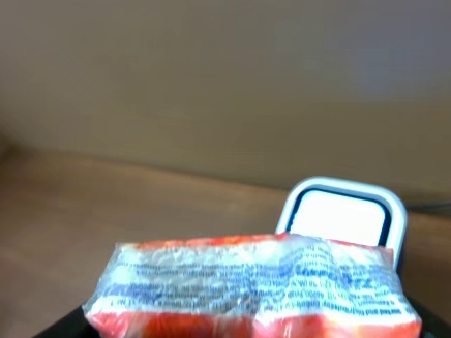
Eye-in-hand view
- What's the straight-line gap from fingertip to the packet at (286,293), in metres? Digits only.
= 0.036
